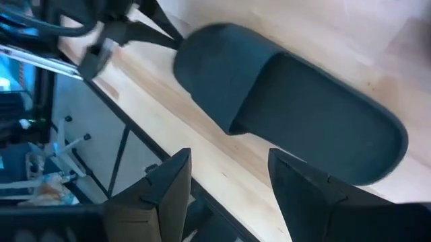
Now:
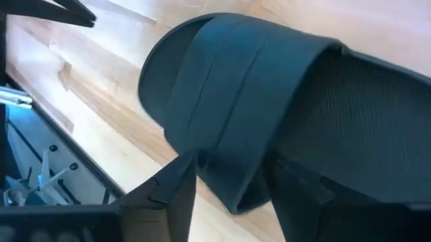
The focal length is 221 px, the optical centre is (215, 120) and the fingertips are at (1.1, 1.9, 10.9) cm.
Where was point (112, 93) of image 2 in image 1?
[152, 71]
